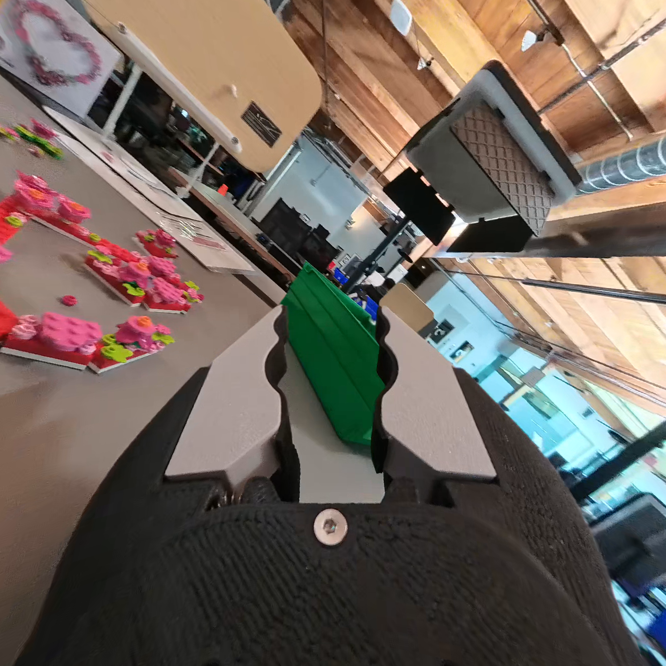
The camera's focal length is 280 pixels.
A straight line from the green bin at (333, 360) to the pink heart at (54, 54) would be 68.2 centimeters long.
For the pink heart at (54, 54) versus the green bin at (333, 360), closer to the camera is the green bin.
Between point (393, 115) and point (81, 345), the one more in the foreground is point (81, 345).
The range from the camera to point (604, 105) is 242.8 centimeters.
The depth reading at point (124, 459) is 6.6 centimeters.
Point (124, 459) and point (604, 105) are 392.4 centimeters apart.
